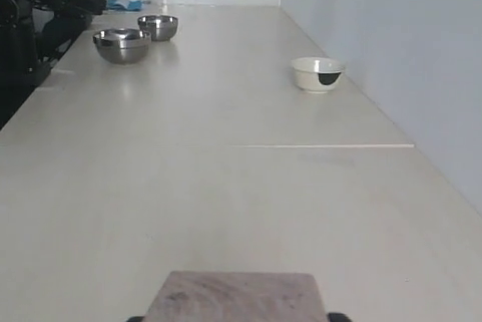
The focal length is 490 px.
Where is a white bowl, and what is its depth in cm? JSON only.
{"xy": [318, 75], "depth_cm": 107.0}
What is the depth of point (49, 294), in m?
0.505
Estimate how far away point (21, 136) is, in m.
0.848
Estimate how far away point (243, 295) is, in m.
0.118
